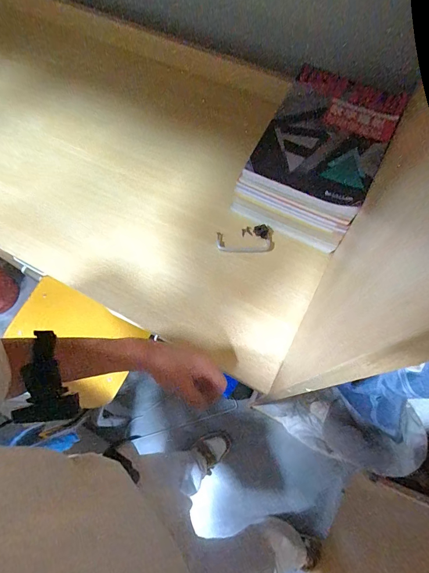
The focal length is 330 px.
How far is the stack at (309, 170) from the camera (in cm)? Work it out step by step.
Edges: (351, 80), (281, 233)
Physical size ≈ 32.2 cm
Size in the image = √((351 − 281)² + (233 − 80)²) = 168 px
Depth = focal length × physical size / size in the image = 330 × 32.2 / 168 = 63.3 cm
